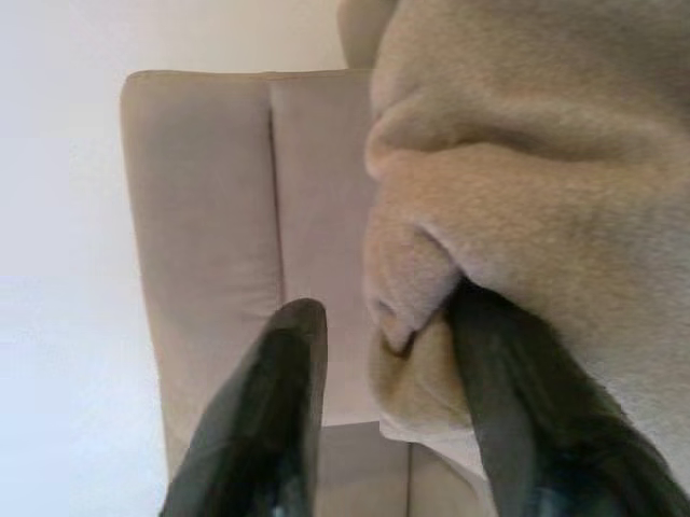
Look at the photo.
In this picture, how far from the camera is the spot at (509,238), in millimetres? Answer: 73 mm, roughly.
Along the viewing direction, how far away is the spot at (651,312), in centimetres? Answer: I'd say 7.3 cm.
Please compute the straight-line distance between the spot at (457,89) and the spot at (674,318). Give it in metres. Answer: roughly 0.057 m
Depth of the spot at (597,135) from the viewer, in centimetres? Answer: Roughly 7.7 cm.
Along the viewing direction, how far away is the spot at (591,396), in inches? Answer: About 2.4 in.
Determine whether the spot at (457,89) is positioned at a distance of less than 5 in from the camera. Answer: Yes.
